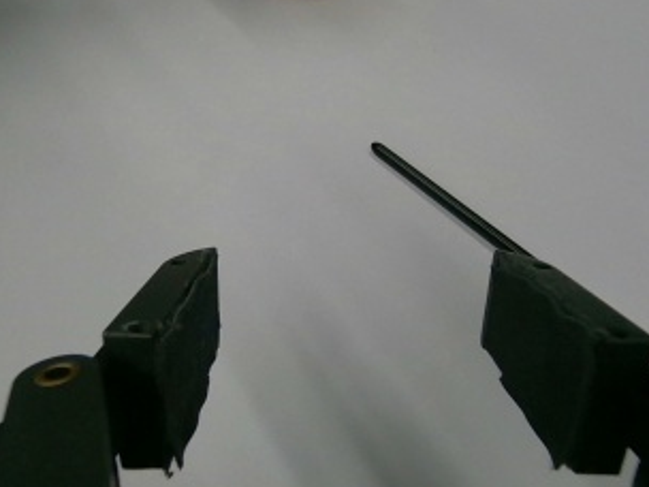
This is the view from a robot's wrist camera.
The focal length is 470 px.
| camera range to the spot at pixel (494, 13) | 28.1cm |
| farther object (the spot at pixel (517, 60) | the spot at pixel (203, 353)) | the spot at pixel (517, 60) |
| camera range to the spot at pixel (586, 327) | 7.1cm |
| distance from camera to the spot at pixel (163, 338) | 6.9cm |
